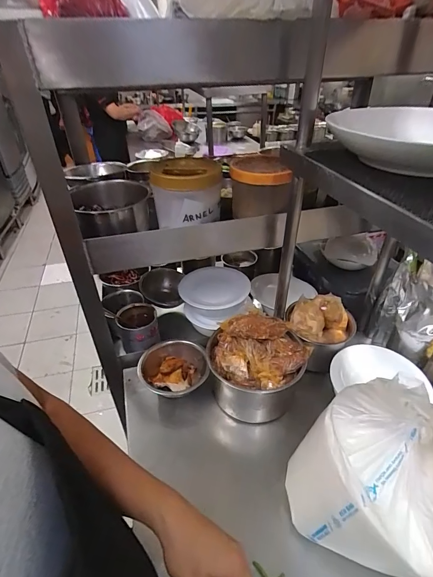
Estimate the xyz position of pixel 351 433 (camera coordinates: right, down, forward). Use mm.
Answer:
(173, 186, 417)

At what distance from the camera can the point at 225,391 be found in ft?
2.072

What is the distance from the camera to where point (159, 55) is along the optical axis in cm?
62.4

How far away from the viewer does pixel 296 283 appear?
1016 millimetres

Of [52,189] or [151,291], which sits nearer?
[52,189]

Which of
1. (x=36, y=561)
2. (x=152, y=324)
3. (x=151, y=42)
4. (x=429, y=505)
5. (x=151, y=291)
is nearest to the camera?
(x=36, y=561)

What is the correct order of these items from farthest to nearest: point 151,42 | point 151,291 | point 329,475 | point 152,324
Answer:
1. point 151,291
2. point 152,324
3. point 151,42
4. point 329,475

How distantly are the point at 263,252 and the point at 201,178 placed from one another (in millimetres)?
570

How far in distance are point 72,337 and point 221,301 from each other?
59.24 inches

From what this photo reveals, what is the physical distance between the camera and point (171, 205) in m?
0.612

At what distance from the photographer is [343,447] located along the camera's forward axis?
1.353 feet

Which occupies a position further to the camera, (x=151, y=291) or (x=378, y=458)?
(x=151, y=291)

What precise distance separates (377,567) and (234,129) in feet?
8.899

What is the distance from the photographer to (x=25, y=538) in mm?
195

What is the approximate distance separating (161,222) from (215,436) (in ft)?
1.485

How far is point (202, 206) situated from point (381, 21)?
41.4cm

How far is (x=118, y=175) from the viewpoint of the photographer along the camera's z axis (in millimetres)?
746

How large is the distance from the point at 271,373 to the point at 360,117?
474 millimetres

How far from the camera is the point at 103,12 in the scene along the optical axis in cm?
47.3

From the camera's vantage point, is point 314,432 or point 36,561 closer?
point 36,561

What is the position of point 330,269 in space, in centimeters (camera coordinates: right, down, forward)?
(36.5, -5.9, 104.1)

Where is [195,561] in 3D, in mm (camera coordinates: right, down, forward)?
(-22, 284, 338)

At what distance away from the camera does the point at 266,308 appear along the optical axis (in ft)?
2.926
